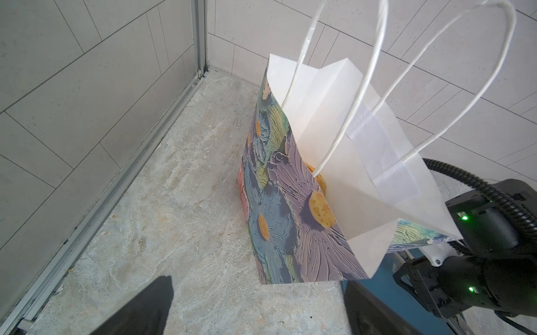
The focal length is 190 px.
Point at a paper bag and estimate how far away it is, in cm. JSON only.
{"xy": [316, 241], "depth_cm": 15.4}
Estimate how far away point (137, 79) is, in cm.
38.2
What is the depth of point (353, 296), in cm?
8.2
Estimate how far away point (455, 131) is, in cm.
55.9
